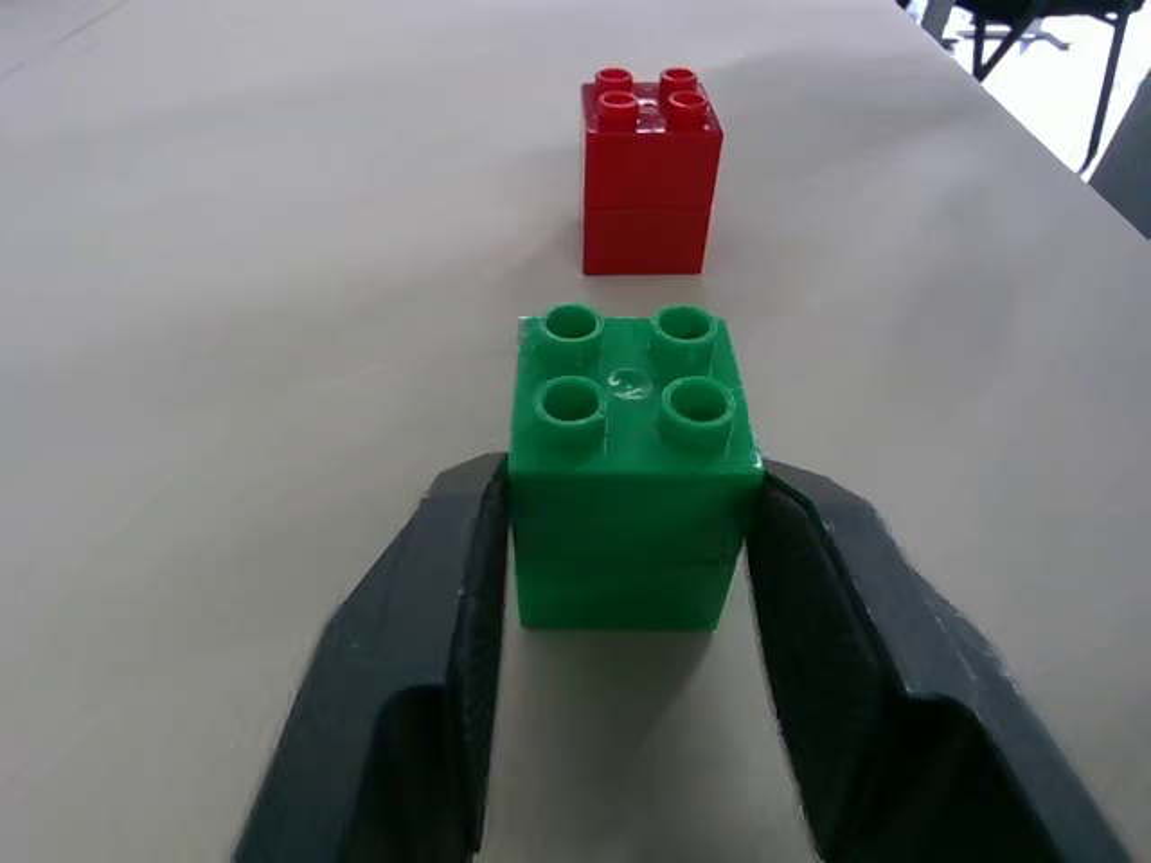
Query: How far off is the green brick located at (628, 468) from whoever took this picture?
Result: Approximately 8.7 centimeters.
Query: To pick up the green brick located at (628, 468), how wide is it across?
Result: My estimate is 3.1 centimeters.
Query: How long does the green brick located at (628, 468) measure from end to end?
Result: Around 4.8 centimeters, longest side.
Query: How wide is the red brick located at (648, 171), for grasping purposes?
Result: Just about 3.1 centimeters.
